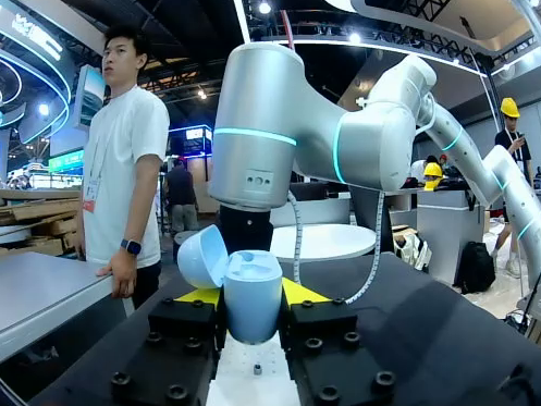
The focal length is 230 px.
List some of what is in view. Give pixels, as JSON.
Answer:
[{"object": "case", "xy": [250, 296]}]

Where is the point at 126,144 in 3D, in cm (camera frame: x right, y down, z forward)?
(-45.2, -18.4, 60.5)

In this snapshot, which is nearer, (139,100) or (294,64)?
(294,64)

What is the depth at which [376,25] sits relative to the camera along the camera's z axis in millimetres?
2642

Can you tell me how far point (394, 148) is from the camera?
0.200 metres

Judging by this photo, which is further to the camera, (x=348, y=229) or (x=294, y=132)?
(x=348, y=229)

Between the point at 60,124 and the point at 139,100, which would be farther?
the point at 60,124

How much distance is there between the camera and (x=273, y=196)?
243 mm

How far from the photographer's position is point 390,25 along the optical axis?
2.536m

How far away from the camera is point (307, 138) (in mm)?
239

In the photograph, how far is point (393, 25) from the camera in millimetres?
2491

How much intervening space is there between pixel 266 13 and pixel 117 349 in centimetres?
339.3

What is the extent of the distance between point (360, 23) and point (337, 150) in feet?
13.299

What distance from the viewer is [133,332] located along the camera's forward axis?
0.300m

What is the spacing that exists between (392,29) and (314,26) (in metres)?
1.384

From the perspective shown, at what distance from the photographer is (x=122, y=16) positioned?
101.19 inches

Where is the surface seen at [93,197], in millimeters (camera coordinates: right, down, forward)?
(-589, -12, 598)

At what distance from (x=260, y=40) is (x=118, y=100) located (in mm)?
3151
